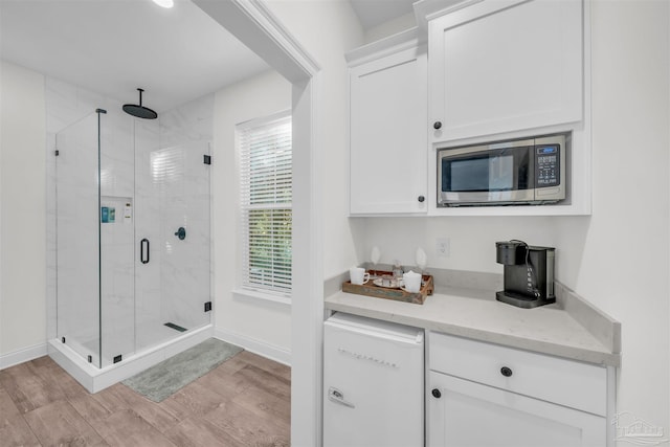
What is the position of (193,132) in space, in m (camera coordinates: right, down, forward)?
(-1.63, -1.05, 3.04)

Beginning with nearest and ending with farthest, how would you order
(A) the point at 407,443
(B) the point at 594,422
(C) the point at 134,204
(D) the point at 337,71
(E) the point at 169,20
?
(B) the point at 594,422 → (A) the point at 407,443 → (D) the point at 337,71 → (E) the point at 169,20 → (C) the point at 134,204

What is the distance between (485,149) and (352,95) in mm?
843

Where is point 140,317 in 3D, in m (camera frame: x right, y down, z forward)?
(-2.18, 1.06, 2.97)

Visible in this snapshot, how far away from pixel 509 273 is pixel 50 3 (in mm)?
3280

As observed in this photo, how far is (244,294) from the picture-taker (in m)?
2.59

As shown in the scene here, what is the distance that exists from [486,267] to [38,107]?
13.5 ft

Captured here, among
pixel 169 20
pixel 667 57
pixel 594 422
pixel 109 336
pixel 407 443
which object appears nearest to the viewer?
pixel 667 57

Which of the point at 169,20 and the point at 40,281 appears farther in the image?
the point at 40,281

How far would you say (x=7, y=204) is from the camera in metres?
2.36

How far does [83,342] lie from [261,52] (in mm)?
2828

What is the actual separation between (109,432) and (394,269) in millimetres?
1987

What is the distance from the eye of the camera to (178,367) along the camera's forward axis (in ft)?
7.39

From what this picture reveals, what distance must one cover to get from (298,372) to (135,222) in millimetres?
2730

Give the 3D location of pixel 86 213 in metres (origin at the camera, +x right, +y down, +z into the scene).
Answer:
(-2.19, -0.09, 2.33)

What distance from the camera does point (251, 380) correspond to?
211 cm

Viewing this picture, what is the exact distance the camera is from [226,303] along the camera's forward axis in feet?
9.02

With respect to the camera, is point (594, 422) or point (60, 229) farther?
point (60, 229)

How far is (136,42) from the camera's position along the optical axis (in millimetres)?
2109

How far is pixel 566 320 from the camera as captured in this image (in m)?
1.09

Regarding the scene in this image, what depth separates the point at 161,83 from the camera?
2.70 m

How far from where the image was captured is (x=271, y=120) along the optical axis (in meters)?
2.48

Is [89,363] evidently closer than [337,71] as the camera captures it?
No
